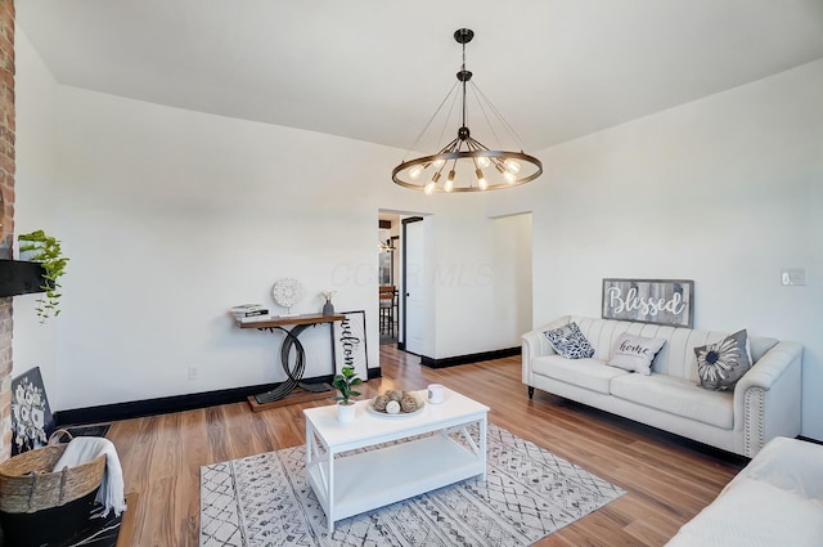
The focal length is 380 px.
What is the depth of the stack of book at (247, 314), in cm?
385.0
